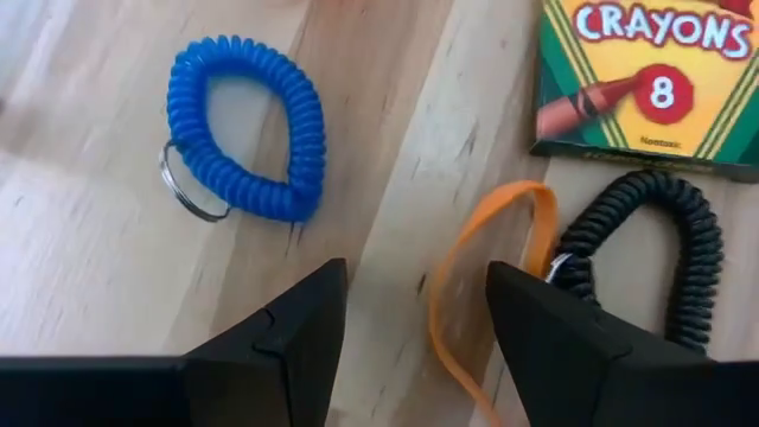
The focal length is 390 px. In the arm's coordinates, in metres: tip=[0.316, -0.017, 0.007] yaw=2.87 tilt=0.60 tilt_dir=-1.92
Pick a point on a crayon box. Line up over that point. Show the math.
Crayon box: pixel (646, 95)
Spot straight below the gripper: (417, 283)
Gap right in the picture ≈ 0.065 m
Gap up in the picture ≈ 0.051 m
Picture right, in the arm's axes = (cos(yaw), sin(yaw)) = (cos(2.87), sin(2.87)) = (-0.963, 0.268)
Picture up, in the arm's axes = (-sin(yaw), cos(yaw)) = (-0.268, -0.963)
Move = gap right · picture right + gap up · picture up = 0.065 · (-0.963, 0.268) + 0.051 · (-0.268, -0.963) = (-0.076, -0.032) m
Target = tip + move = (0.316, -0.017) + (-0.076, -0.032) = (0.240, -0.049) m
Length of the move = √((-0.076)² + (-0.032)²) = 0.082 m
Lined up before the move (within 0.02 m)? 0.082 ≥ 0.02, so no
